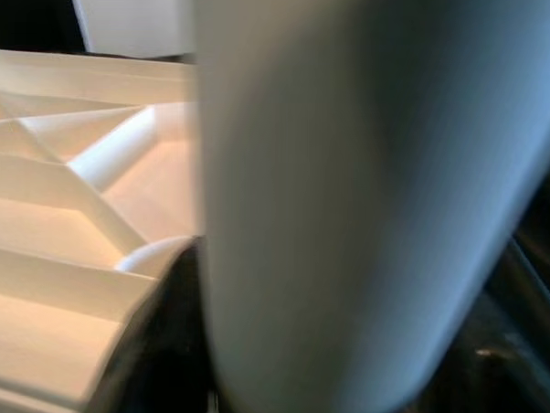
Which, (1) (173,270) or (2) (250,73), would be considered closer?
(2) (250,73)

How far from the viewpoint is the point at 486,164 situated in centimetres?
5.2

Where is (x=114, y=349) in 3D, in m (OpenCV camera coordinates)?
(-0.027, 0.024, 0.062)

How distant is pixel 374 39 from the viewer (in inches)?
1.65

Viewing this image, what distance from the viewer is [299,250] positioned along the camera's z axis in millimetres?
55

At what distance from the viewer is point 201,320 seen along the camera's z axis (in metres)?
0.063

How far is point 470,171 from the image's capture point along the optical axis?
0.051 meters

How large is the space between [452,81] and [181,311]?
0.174 ft

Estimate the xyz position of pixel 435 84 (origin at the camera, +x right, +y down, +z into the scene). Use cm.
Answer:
(1.9, -1.5, 4.4)

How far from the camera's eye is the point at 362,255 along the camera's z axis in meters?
0.054

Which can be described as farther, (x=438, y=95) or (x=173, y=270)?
(x=173, y=270)

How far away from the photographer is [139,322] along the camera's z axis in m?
0.062

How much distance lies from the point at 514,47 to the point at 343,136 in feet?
0.077

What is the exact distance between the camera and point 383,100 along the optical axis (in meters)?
0.045

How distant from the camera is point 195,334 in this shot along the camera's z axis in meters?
0.061

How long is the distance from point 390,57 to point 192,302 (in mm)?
49

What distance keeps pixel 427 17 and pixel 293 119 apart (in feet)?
0.062

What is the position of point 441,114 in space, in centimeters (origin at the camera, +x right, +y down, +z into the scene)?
(2.1, -1.1, 4.6)
